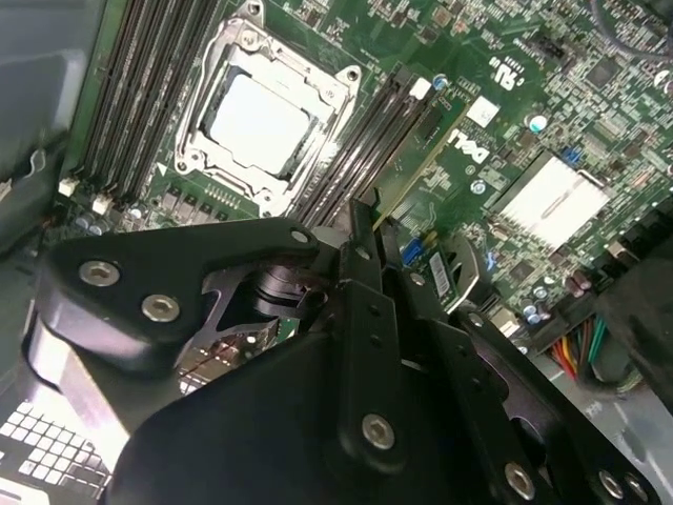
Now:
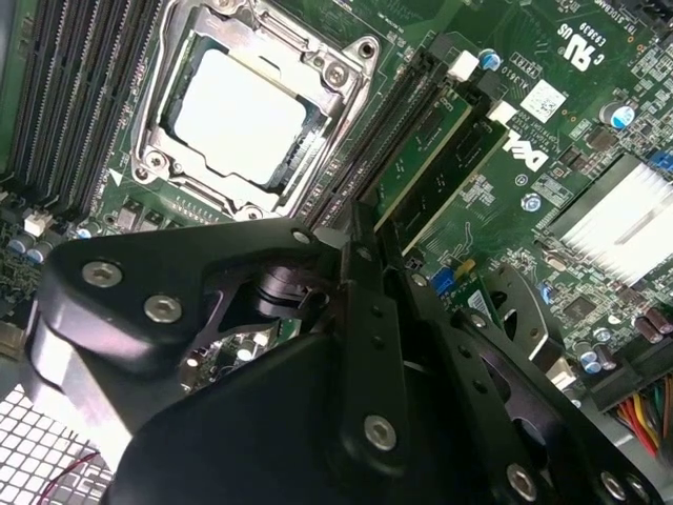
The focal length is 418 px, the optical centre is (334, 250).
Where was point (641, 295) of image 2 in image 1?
[568, 259]
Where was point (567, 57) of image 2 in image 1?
[497, 80]
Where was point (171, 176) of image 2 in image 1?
[205, 167]
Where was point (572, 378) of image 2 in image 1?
[517, 326]
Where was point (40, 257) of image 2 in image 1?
[99, 231]
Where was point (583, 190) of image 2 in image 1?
[516, 178]
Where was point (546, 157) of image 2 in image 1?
[487, 152]
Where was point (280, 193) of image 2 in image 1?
[288, 180]
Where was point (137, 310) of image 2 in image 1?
on the gripper
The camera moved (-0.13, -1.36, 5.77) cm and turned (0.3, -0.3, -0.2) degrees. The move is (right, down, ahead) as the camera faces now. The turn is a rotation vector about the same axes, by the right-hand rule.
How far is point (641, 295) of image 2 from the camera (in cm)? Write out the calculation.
In image 1: (568, 259)
Lens distortion: small
Corrected for the turn = (568, 259) rotated by (-0.3, 0.3, 0.2) degrees = (571, 262)
Disparity in x = 571 - 641 = -70 px
Pixels from centre = 571 - 334 = 237 px
Depth = (focal length * move right - pixels from centre * move ahead) / disparity = (418 * (-0.13) - 237 * 5.77) / (-70) = (-54.34 - 1367.49) / (-70) = -1421.83 / (-70) = 20.3 cm
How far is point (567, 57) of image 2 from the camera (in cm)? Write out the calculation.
In image 1: (497, 80)
Lens distortion: small
Corrected for the turn = (497, 80) rotated by (-0.3, 0.3, 0.2) degrees = (500, 83)
Disparity in x = 500 - 567 = -67 px
Pixels from centre = 500 - 334 = 166 px
Depth = (focal length * move right - pixels from centre * move ahead) / disparity = (418 * (-0.13) - 166 * 5.77) / (-67) = (-54.34 - 957.82) / (-67) = -1012.16 / (-67) = 15.1 cm
